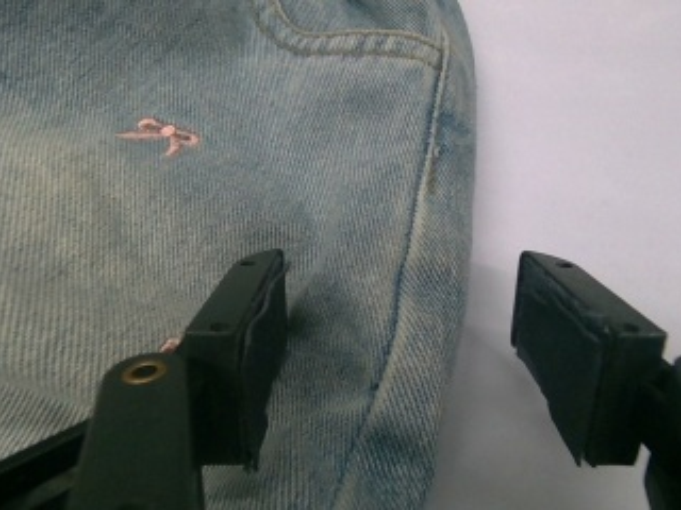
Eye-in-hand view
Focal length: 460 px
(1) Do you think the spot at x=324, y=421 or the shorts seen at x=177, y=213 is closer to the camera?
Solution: spot at x=324, y=421
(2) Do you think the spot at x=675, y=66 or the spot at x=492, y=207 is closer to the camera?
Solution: spot at x=492, y=207
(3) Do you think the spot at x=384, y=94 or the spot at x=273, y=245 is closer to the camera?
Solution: spot at x=273, y=245
